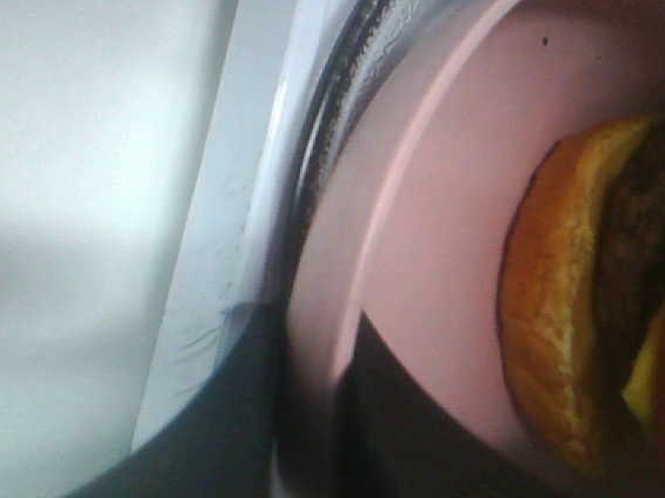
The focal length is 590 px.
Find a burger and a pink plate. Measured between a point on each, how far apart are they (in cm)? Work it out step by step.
Burger: at (589, 269), depth ≈ 15.1 cm
Pink plate: at (563, 47), depth ≈ 15.8 cm
Offset across the image ≈ 5.8 cm
Depth offset = 15.8 - 15.1 = 0.7 cm
Distance = sqrt(offset across the image^2 + depth offset^2) = sqrt(5.8^2 + 0.7^2) = 5.8 cm
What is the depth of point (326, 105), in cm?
12.7
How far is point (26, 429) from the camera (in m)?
0.14
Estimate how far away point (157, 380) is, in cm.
13.3
